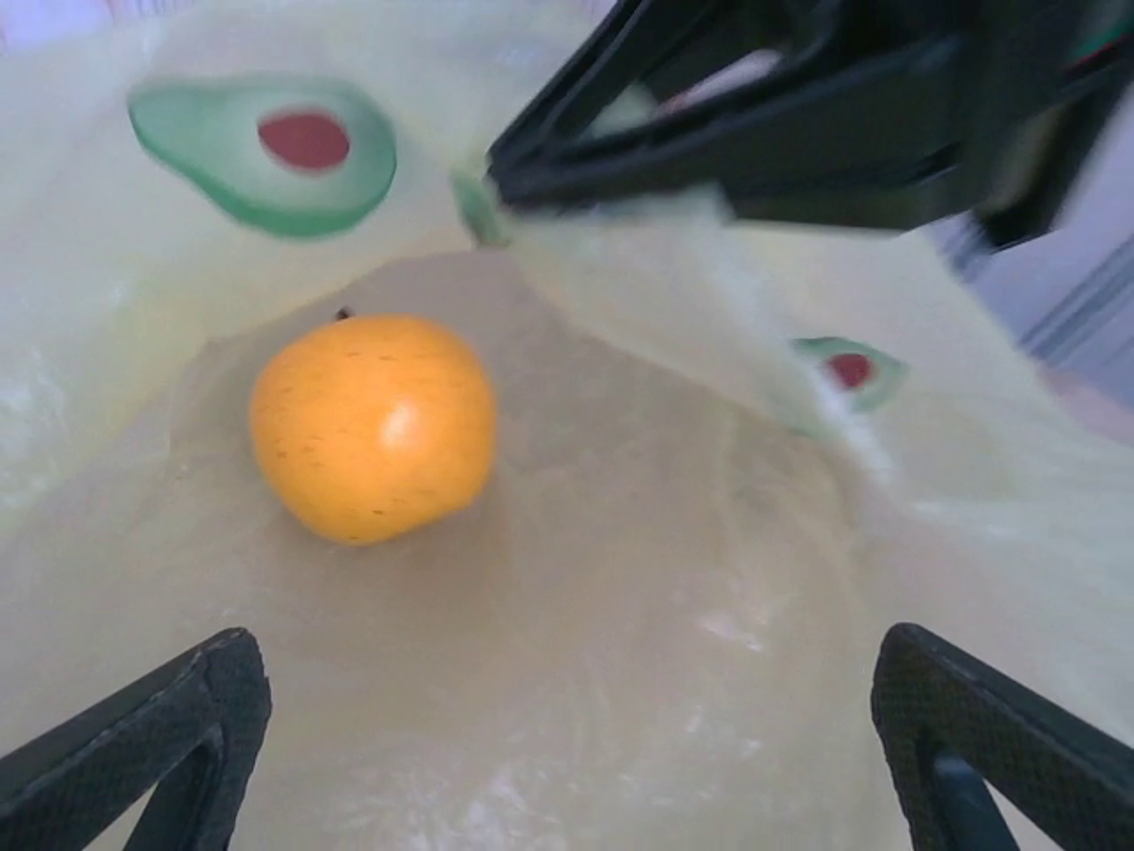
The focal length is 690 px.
Question: Width of the orange fruit located at 372,415 greater than 40 mm?
Answer: Yes.

Question: How far does the camera sit from the plastic bag located at 776,447?
Answer: Around 307 mm.

Question: How much distance lies between the plastic bag located at 776,447 and the orange fruit located at 372,415, point to point?
Answer: Around 184 mm.

